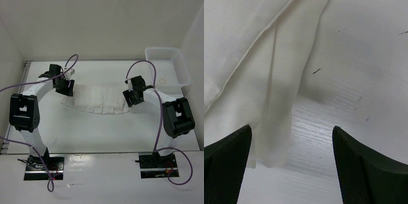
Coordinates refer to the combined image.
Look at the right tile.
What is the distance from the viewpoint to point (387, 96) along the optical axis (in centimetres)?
17.3

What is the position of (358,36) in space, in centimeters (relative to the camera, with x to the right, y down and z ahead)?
(4.0, -5.1, 15.0)

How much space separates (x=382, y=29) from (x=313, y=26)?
0.05 meters

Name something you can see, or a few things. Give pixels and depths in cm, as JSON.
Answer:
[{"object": "clothing", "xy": [211, 53], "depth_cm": 12.7}]

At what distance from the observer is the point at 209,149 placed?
0.303 ft

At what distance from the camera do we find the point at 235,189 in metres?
0.11

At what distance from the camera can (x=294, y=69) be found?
0.480 ft

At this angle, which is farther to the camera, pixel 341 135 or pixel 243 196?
pixel 243 196

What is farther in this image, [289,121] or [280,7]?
[289,121]

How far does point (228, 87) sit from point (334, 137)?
87mm

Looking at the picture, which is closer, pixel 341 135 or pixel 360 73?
pixel 341 135

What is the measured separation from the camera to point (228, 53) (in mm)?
128

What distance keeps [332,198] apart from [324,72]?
14.5 centimetres

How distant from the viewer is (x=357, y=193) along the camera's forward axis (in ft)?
0.28

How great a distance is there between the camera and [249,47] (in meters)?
0.13

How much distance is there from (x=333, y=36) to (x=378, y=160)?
10.0cm

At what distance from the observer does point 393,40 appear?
154 mm

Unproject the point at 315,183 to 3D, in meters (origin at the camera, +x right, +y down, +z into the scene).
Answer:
(0.010, 0.087, 0.204)
